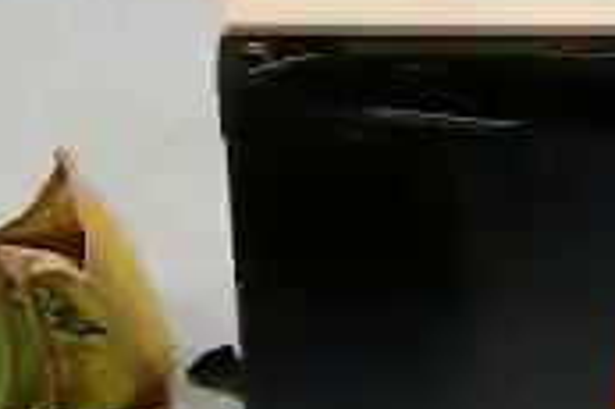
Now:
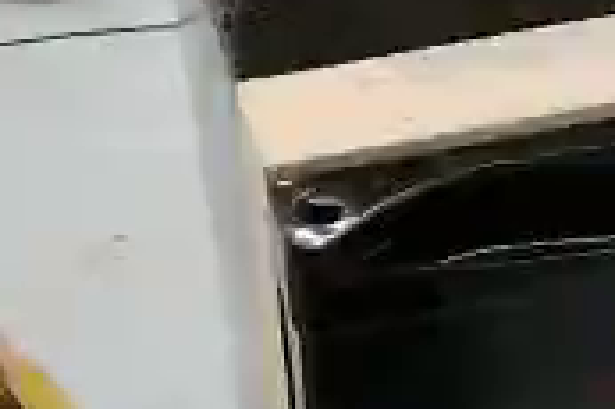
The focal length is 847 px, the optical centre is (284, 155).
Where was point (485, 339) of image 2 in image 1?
[370, 174]
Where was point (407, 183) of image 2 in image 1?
[321, 49]
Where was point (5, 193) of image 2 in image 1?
[112, 61]
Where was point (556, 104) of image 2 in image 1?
[453, 14]
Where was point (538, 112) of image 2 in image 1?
[438, 17]
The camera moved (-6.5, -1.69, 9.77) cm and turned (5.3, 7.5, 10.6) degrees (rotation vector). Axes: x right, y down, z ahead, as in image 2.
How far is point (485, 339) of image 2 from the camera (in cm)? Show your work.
In image 1: (370, 174)
Lens distortion: small
Corrected for the turn = (370, 174) rotated by (-5.3, -7.5, -10.6) degrees = (269, 246)
Parallax in x = 269 − 485 = -216 px
Pixels from centre = 269 − 284 = -15 px
Depth = (focal length × move right − pixels from centre × move ahead) ÷ parallax = (847 × (-6.5) − (-15) × 9.77) ÷ (-216) = (-5505.5 − (-146.55)) ÷ (-216) = -5358.95 ÷ (-216) = 24.8 cm
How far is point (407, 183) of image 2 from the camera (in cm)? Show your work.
In image 1: (321, 49)
Lens distortion: small
Corrected for the turn = (321, 49) rotated by (-5.3, -7.5, -10.6) degrees = (198, 133)
Parallax in x = 198 − 407 = -209 px
Pixels from centre = 198 − 284 = -86 px
Depth = (focal length × move right − pixels from centre × move ahead) ÷ parallax = (847 × (-6.5) − (-86) × 9.77) ÷ (-209) = (-5505.5 − (-840.22)) ÷ (-209) = -4665.28 ÷ (-209) = 22.3 cm
